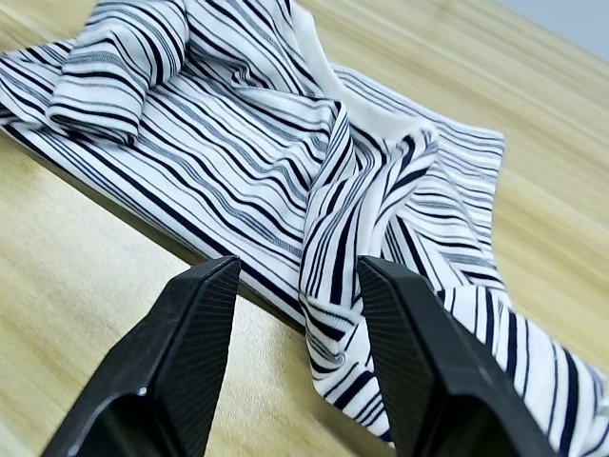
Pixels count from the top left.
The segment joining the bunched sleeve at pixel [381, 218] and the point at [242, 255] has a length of 6 centimetres.
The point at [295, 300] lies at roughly 13 centimetres from the camera.
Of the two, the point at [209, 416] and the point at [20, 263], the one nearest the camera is the point at [209, 416].
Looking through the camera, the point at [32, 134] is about 14 centimetres away.
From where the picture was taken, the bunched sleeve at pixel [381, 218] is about 12 centimetres away.
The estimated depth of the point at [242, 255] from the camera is 13 centimetres.
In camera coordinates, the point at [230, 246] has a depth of 13 centimetres.
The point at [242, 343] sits 12 centimetres from the camera.
